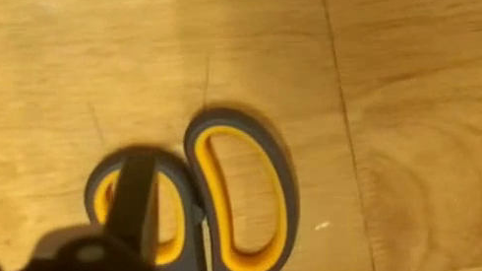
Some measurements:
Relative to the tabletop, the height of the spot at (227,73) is 0.0 cm.
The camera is 24.5 cm above the tabletop.
